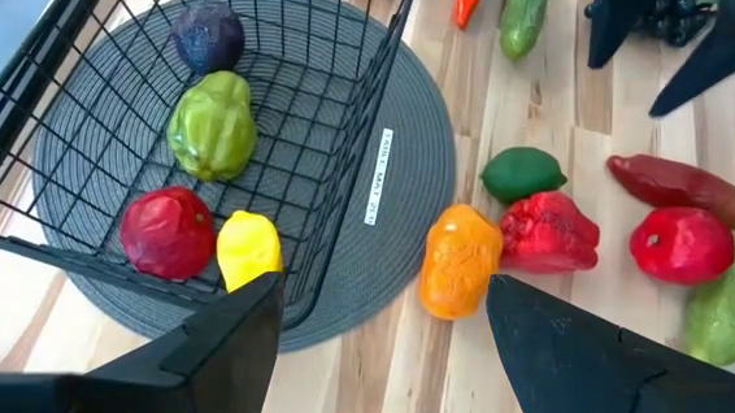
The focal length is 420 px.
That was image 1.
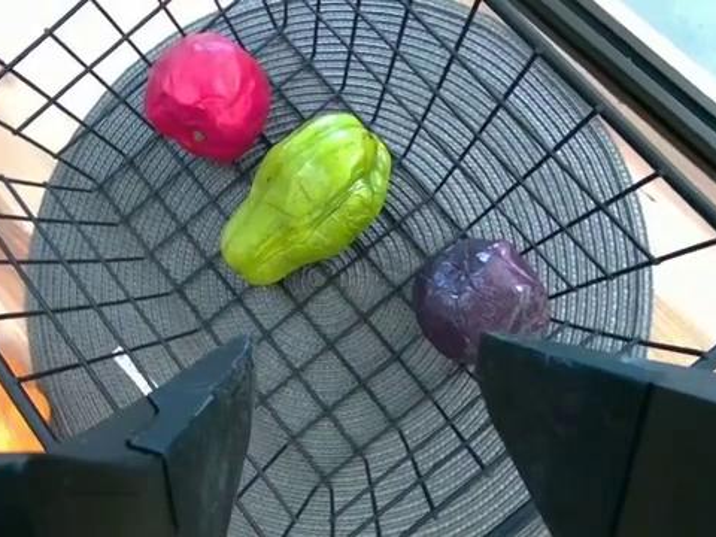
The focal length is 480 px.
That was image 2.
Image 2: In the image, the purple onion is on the right.
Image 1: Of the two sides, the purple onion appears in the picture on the left.
